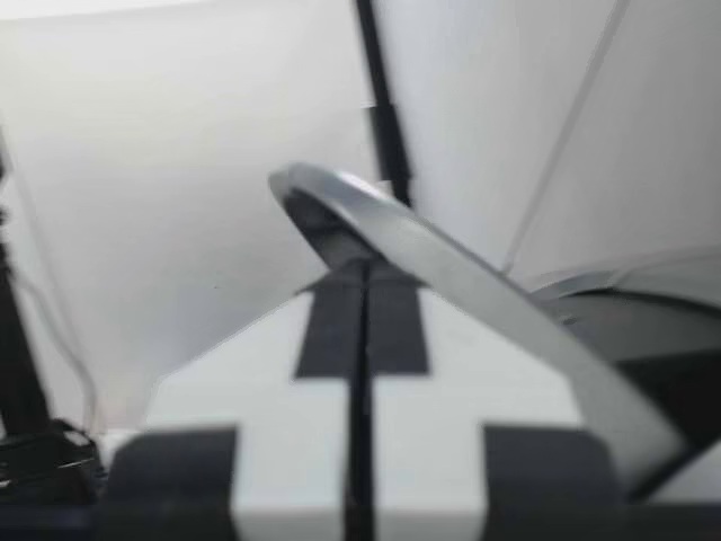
Camera distance of point (437, 140)?
A) 124.7 centimetres
B) 68.0 centimetres
C) 37.1 centimetres
D) 228.6 centimetres

B

What's the z-distance of point (429, 123) from the camera?
A) 36.8 centimetres
B) 127.3 centimetres
C) 68.4 centimetres
D) 19.8 centimetres

C

How far off is point (469, 451) from whoever took this picture?
A) 6.2 centimetres
B) 11.2 centimetres

A

Point (506, 458) — depth?
A) 3.0 centimetres
B) 6.1 centimetres
C) 1.5 centimetres

B

Tell me the distance between the camera and point (179, 182).
A) 38.2 centimetres
B) 81.2 centimetres

B

Is point (234, 377) or is point (147, 109) the farther one from the camera?
A) point (234, 377)
B) point (147, 109)

B

Length of the straight line joining point (506, 458) and point (437, 140)?
A) 107.0 centimetres
B) 64.0 centimetres
C) 178.9 centimetres
D) 38.3 centimetres

B

